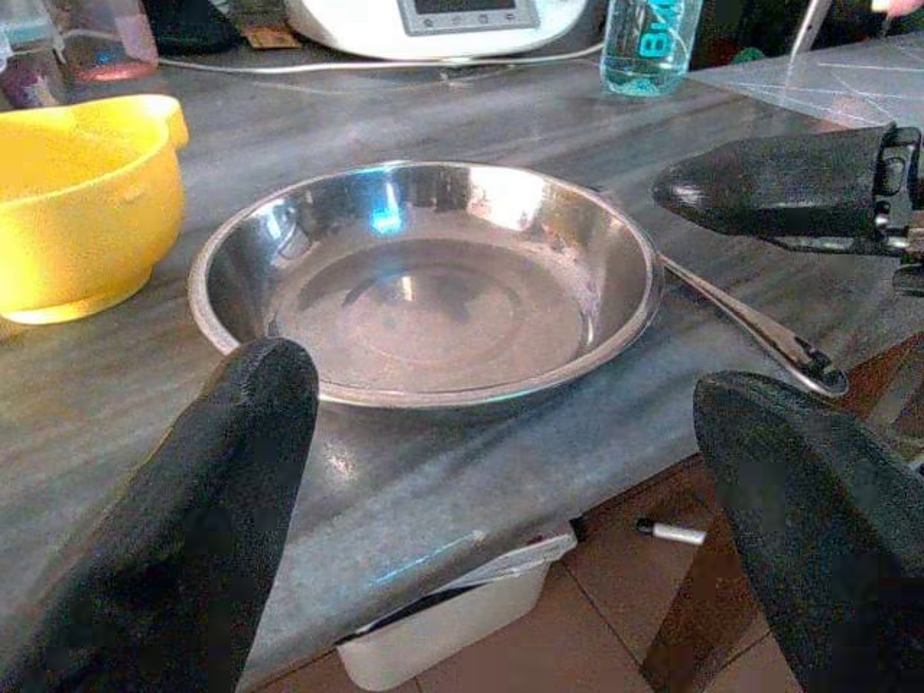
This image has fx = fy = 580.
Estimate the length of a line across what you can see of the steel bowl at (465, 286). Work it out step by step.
True size ~ 15.1 cm
Edge pixels: (189, 280), (658, 291)
Apparent size = sqrt((658 - 189)**2 + (291 - 280)**2) = 469 px
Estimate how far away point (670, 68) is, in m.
0.45
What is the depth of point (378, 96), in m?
0.45
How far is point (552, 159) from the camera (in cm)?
35.2
